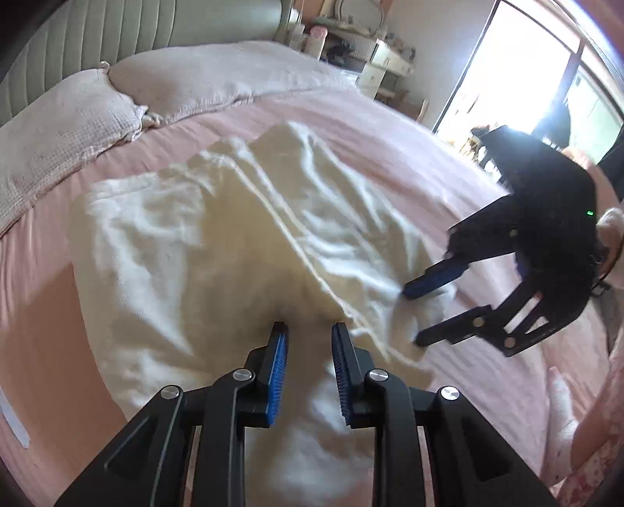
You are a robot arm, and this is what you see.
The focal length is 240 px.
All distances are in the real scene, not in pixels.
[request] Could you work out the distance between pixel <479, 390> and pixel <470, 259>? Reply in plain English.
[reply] The Euclidean distance from pixel <479, 390> to pixel <470, 259> measures 12.6 centimeters.
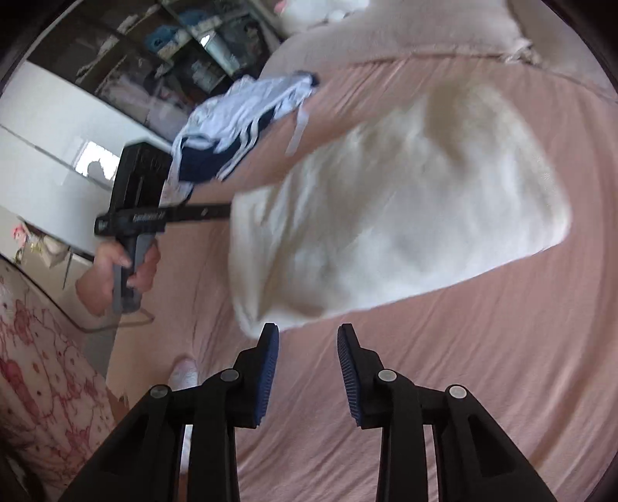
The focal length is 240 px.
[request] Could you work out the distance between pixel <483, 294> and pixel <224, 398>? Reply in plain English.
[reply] The Euclidean distance from pixel <483, 294> to pixel <224, 398> measures 14.9 centimeters.
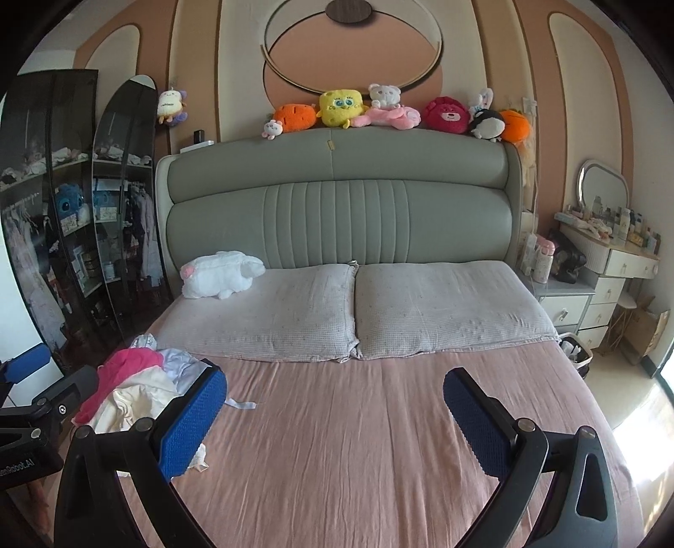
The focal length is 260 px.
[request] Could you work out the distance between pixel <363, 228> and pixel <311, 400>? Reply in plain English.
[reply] The Euclidean distance from pixel <363, 228> to pixel <311, 400> measures 59.4 centimeters.
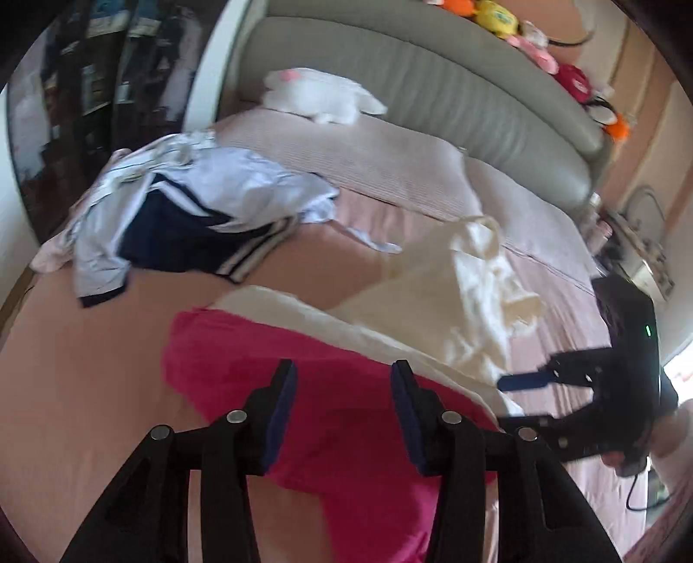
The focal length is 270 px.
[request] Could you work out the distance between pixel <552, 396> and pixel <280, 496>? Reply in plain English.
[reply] The Euclidean distance from pixel <552, 396> to pixel <280, 496> measures 41.9 centimeters.
